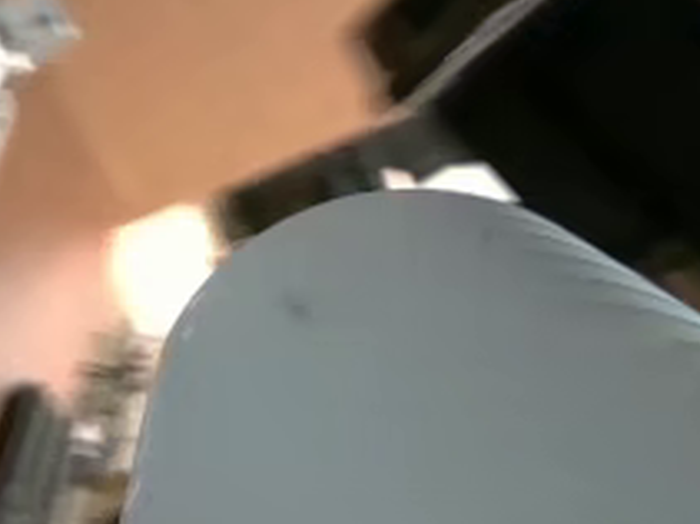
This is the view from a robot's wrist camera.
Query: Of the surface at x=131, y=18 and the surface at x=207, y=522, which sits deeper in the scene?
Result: the surface at x=131, y=18
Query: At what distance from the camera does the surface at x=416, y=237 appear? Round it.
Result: 0.10 m
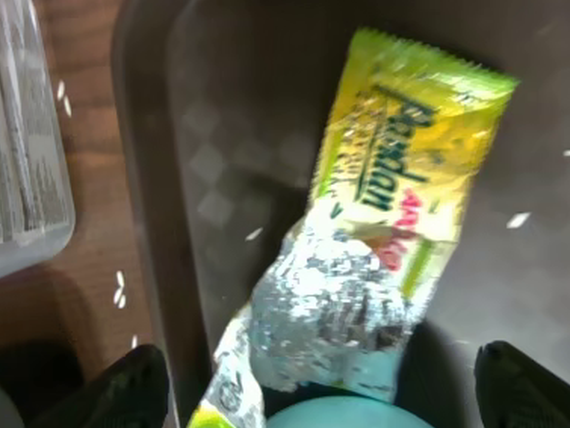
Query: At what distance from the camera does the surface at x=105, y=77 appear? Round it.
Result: 0.20 m
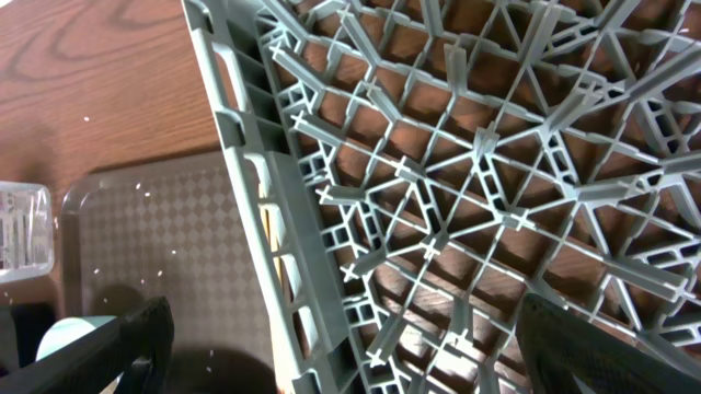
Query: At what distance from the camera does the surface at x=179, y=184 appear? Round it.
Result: 0.38 m
